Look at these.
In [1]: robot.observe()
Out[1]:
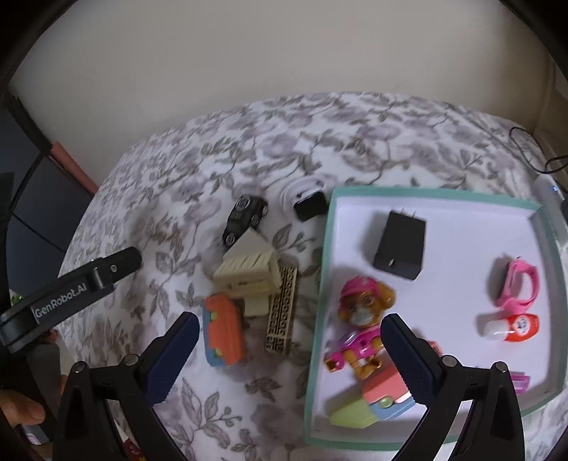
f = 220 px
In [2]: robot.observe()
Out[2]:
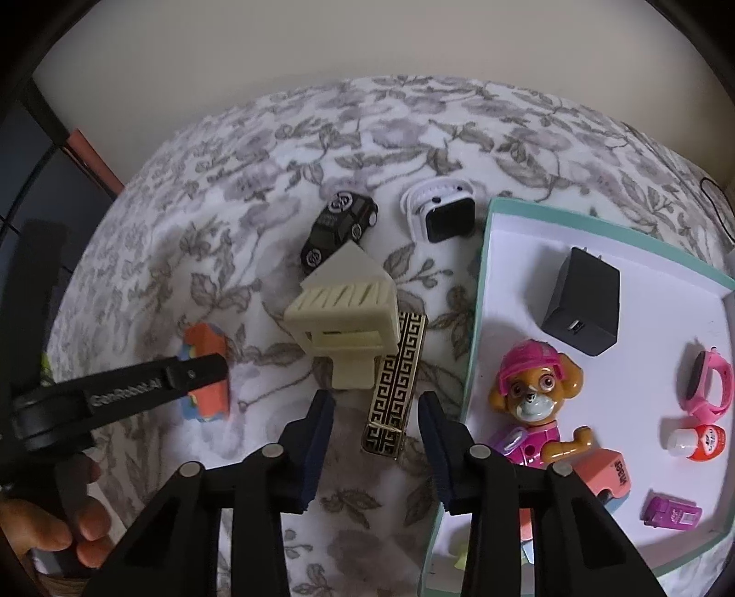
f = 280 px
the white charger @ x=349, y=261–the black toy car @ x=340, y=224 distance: 3.5 centimetres
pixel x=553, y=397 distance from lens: 10.4 centimetres
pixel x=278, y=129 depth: 30.7 centimetres
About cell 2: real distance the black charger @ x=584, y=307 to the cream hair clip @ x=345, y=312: 12.2 centimetres
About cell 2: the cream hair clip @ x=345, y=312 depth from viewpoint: 12.3 centimetres
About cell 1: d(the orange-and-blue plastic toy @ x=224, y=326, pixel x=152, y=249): 19.8 centimetres
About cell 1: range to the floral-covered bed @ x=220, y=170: 32.4 centimetres
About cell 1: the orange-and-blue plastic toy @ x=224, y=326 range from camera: 18.4 centimetres
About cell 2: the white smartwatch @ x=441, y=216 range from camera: 16.4 centimetres
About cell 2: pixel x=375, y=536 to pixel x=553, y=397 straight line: 12.0 centimetres
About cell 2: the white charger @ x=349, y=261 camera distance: 16.1 centimetres
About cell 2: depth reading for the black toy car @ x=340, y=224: 17.8 centimetres
